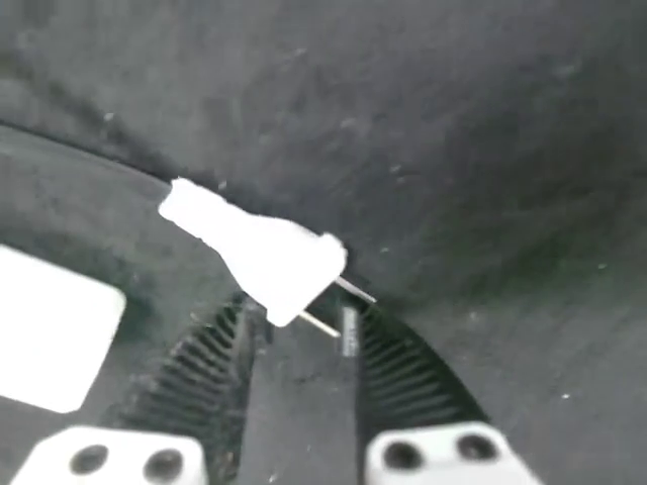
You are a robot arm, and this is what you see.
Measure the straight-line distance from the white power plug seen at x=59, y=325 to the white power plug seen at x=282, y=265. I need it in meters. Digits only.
0.06
